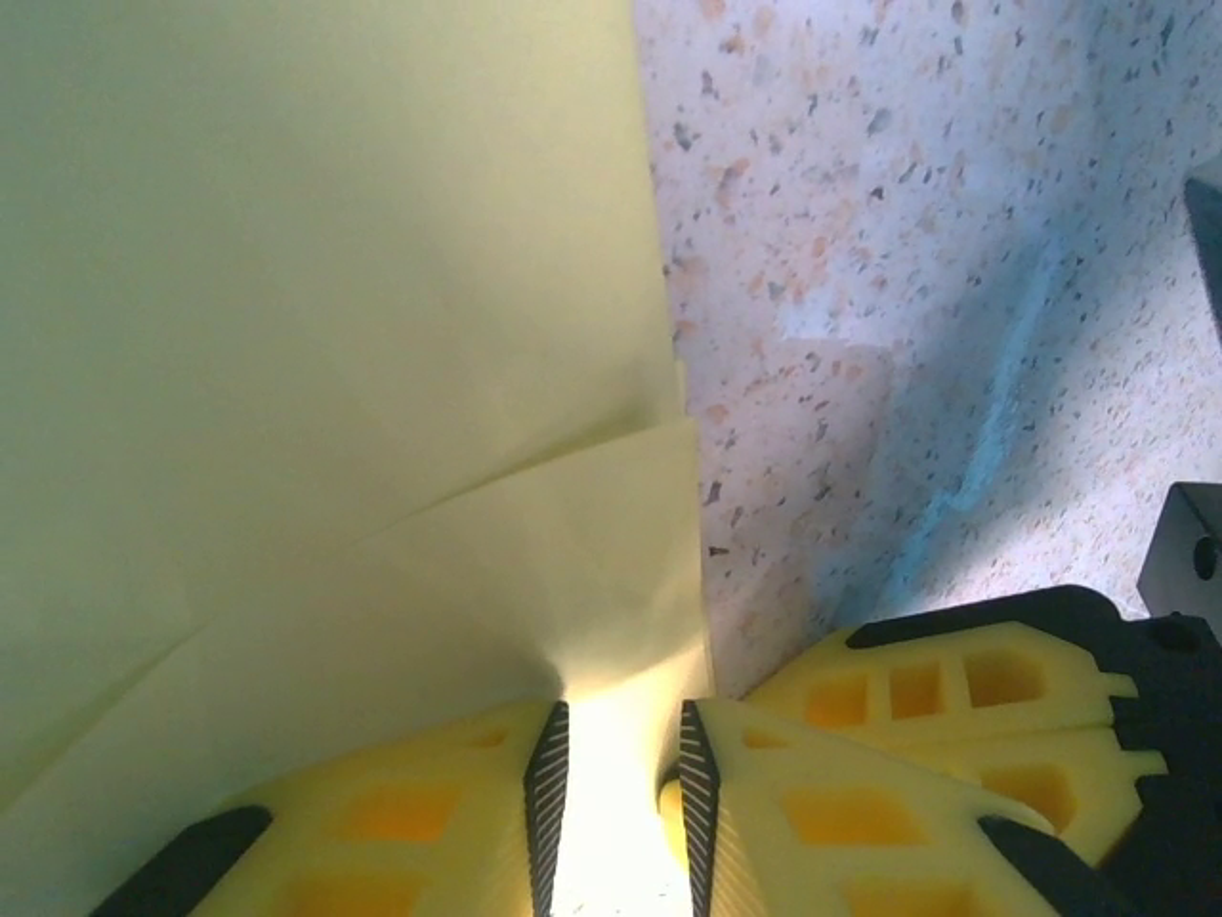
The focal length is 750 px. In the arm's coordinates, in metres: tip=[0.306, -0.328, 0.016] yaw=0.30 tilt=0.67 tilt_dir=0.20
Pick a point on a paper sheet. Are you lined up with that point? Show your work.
Paper sheet: at (333, 266)
Where the gripper would land, going straight down: (598, 707)
Gap right in the image ≈ -0.022 m
Gap up in the image ≈ 0.061 m
Image right, in the arm's axes = (cos(yaw), sin(yaw)) = (cos(0.30), sin(0.30)) = (0.955, 0.296)
Image up, in the arm's axes = (-sin(yaw), cos(yaw)) = (-0.296, 0.955)
Move = gap right × image right + gap up × image up = -0.022 × (0.955, 0.296) + 0.061 × (-0.296, 0.955) = (-0.039, 0.052) m
Target = tip + move = (0.306, -0.328) + (-0.039, 0.052) = (0.267, -0.276) m
Length of the move = √((-0.039)² + 0.052²) = 0.065 m
Lined up (within 0.02 m)? 0.065 ≥ 0.02, so no
